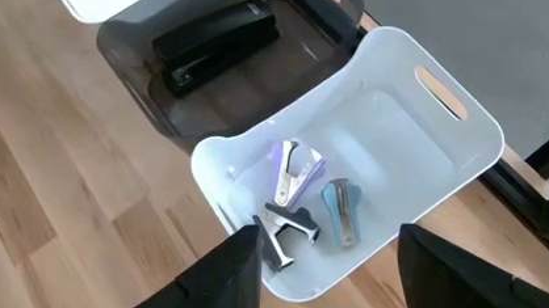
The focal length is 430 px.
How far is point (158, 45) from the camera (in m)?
0.38
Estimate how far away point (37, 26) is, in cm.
46.3
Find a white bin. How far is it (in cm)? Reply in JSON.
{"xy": [394, 143], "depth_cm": 38.0}
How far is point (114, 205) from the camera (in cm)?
38.4
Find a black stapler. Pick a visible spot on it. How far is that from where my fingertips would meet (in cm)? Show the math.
Where the fingertips would meet: pixel (336, 240), depth ≈ 10.9 cm
Black stapler: pixel (206, 45), depth ≈ 38.4 cm
Forward = object depth - fingertip depth = 38.4 - 10.9 = 27.5 cm
Right of the fingertips ≈ -9.1 cm
Down from the fingertips ≈ -13.0 cm
Straight-line distance = √(forward² + right² + down²) = √(27.5² + (-9.1)² + (-13.0)²) = 31.7 cm
